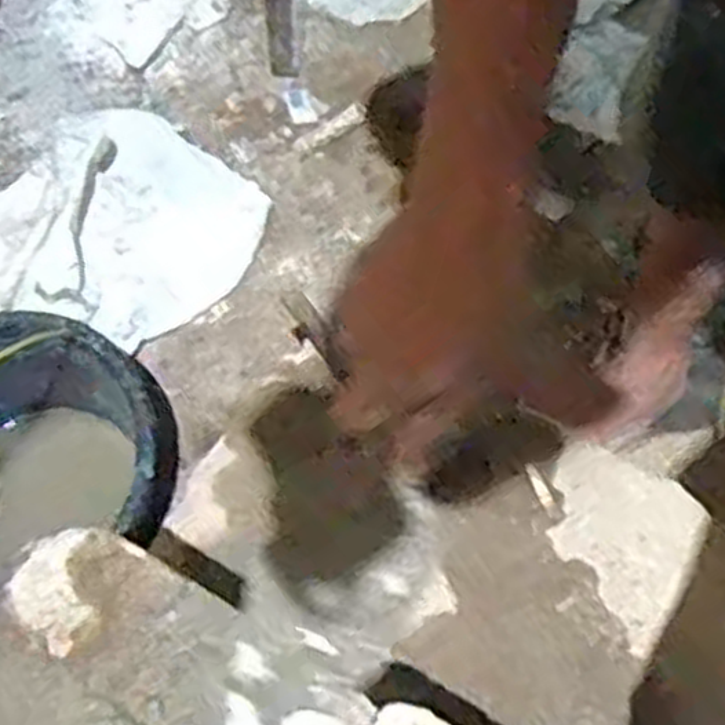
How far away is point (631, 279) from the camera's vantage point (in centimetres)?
121.8

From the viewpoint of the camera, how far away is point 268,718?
51.6 centimetres

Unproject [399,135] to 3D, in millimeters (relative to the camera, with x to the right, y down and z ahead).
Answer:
(44, -279, 1293)

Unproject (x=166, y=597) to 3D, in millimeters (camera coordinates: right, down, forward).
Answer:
(-107, 126, 579)

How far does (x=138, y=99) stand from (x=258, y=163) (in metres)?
0.193

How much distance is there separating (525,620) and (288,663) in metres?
0.322

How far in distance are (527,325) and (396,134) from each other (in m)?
0.288

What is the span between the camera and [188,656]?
0.558m

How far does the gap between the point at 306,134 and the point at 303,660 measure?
88.8 cm

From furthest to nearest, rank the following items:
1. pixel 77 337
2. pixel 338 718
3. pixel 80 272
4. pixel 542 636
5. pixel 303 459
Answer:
pixel 80 272 > pixel 77 337 > pixel 303 459 > pixel 542 636 > pixel 338 718

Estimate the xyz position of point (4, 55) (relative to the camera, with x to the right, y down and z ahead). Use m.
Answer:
(-0.467, -0.400, 1.326)

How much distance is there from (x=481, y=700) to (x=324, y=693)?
0.281 metres

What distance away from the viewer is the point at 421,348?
120.4 cm

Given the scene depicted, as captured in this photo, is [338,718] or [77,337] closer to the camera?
[338,718]

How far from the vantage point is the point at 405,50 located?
1342mm

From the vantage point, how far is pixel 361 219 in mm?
1269

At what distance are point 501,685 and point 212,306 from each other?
58.4cm

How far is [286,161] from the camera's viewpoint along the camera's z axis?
1286 mm

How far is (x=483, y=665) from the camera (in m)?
0.786

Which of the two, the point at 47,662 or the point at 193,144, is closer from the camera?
the point at 47,662

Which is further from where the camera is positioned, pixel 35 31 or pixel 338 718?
pixel 35 31

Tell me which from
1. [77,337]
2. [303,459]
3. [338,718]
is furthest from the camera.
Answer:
[77,337]

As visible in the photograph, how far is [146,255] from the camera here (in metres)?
1.216
